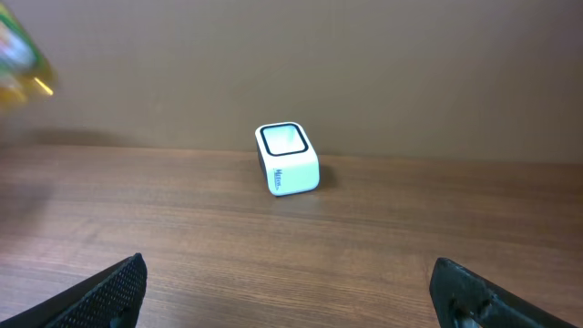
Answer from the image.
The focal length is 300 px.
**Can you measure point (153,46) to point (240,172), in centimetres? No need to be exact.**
32 centimetres

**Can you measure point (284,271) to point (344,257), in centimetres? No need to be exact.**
8 centimetres

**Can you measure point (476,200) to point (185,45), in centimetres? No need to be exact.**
60 centimetres

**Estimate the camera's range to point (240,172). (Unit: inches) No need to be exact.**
23 inches

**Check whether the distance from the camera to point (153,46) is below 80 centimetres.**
Yes

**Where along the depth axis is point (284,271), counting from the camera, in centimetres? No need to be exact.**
34 centimetres

